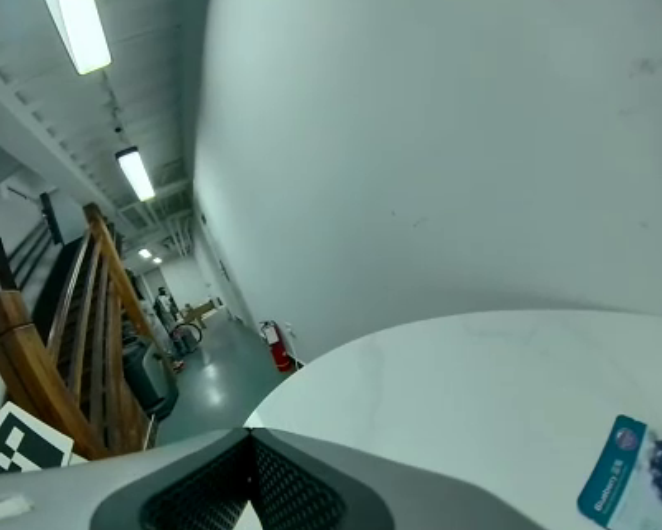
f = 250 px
Between the spot at (187, 227) and the spot at (53, 291), the one more in the foreground is the spot at (53, 291).
Between the spot at (235, 184) and the spot at (390, 265), the distance is 1.21 m.
Along the camera's viewing axis, the spot at (251, 345) is 2.70 m out.
The distance of the spot at (251, 345) from the spot at (52, 312) is about 2.52 m.
The extra depth of the spot at (38, 236) over the spot at (52, 312) is 0.48 m.
Measured point to point, the spot at (53, 291) and the spot at (38, 236) are 1.20 m apart.
Looking through the camera, the spot at (235, 184) is about 1.51 m away.
